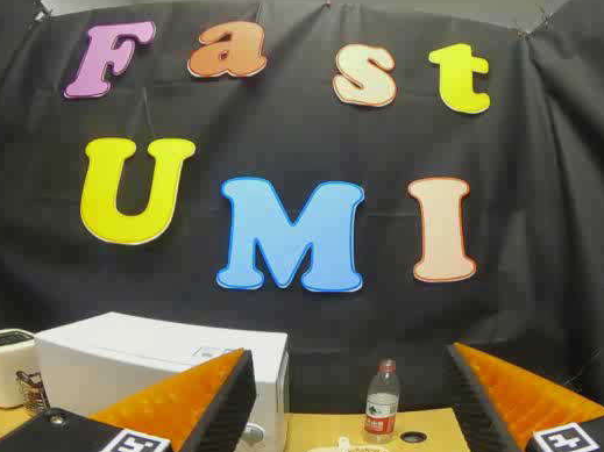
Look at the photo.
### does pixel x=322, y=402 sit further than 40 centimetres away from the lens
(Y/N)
Y.

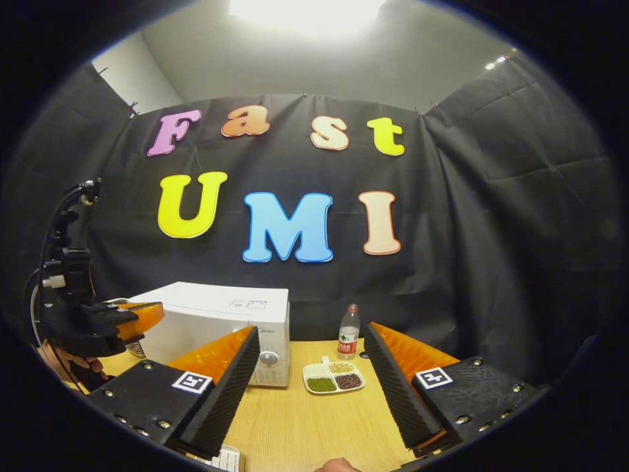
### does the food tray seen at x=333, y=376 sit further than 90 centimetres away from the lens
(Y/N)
N.

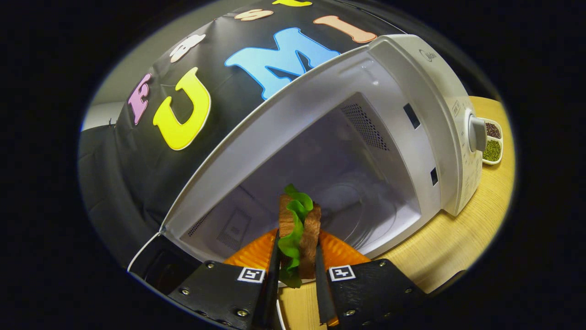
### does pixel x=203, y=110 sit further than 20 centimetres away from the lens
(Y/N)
Y.

